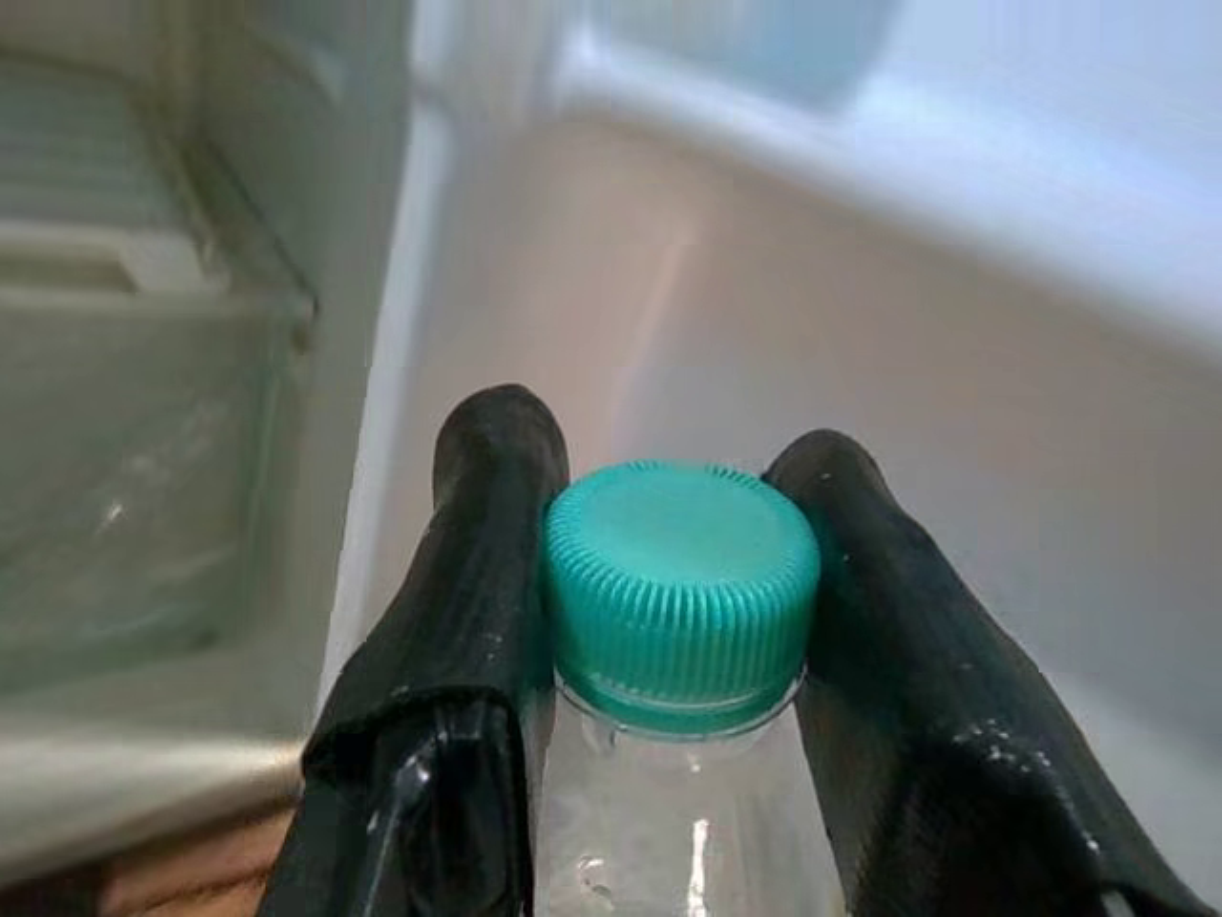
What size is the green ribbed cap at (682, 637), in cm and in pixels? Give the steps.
Real size ≈ 3.0 cm
Endpoints: (682, 467), (682, 732)
Size in pixels = 732 − 467 = 265 px
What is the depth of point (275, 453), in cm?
38.1
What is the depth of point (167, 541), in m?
0.40
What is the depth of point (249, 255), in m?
0.33
